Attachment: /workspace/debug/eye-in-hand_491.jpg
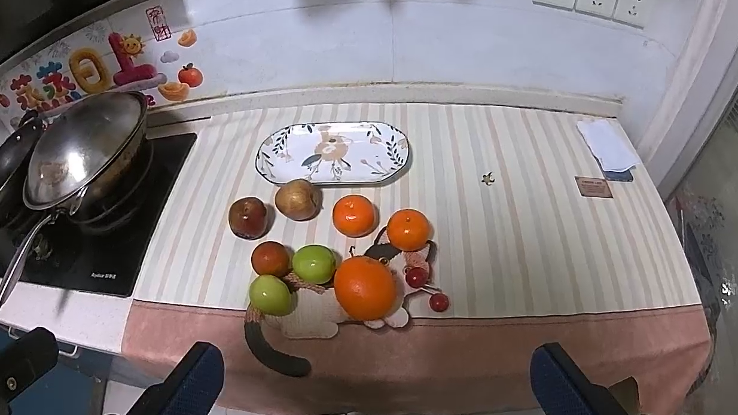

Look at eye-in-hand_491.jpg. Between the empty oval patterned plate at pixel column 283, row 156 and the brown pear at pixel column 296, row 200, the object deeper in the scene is the empty oval patterned plate.
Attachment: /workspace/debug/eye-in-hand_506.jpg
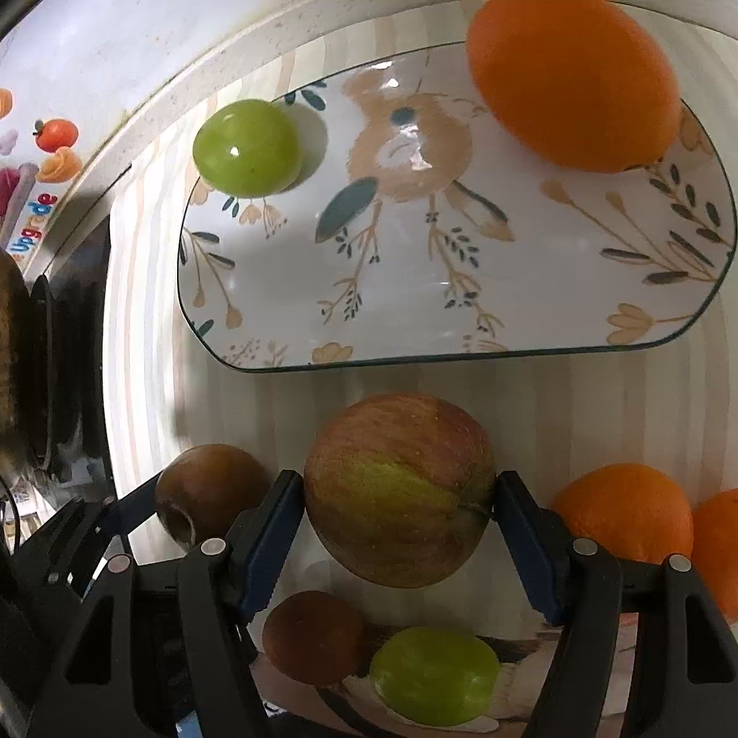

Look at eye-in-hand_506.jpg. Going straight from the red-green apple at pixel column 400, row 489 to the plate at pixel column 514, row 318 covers 7.2 cm.
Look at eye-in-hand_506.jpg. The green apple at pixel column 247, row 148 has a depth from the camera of 11.9 cm.
